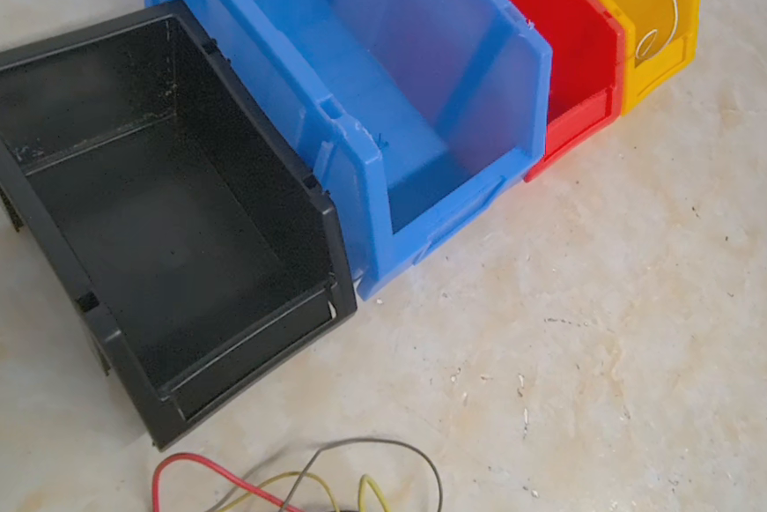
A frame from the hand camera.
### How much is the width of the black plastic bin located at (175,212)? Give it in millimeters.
114

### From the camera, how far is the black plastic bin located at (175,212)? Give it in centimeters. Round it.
34

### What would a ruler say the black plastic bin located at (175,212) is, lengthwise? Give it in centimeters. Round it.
18

